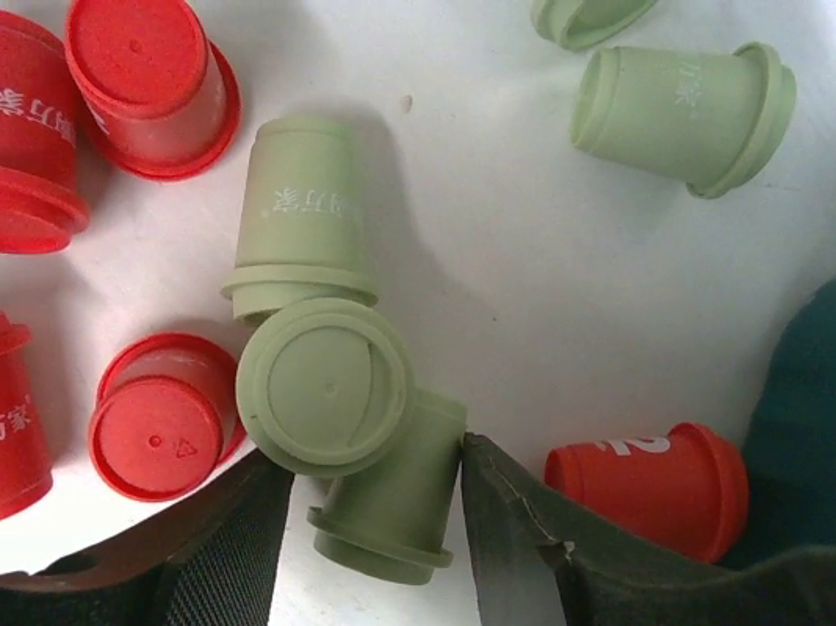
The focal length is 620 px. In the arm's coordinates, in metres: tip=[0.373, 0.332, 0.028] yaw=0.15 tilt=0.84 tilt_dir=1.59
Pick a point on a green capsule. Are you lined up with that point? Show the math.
Green capsule: pixel (389, 495)
Spot straight below the gripper: (353, 453)
Offset right in the image ≈ 0.005 m
Offset up in the image ≈ -0.006 m
Image right, in the arm's axes = (cos(yaw), sin(yaw)) = (cos(0.15), sin(0.15)) = (0.989, 0.149)
Image up, in the arm's axes = (-sin(yaw), cos(yaw)) = (-0.149, 0.989)
Move = offset right × image right + offset up × image up = 0.005 × (0.989, 0.149) + (-0.006) × (-0.149, 0.989) = (0.006, -0.005) m
Target = tip + move = (0.373, 0.332) + (0.006, -0.005) = (0.379, 0.327) m
Distance to move = √(0.006² + (-0.005)²) = 0.008 m
Lined up (within 0.02 m)? 0.008 < 0.02, so yes
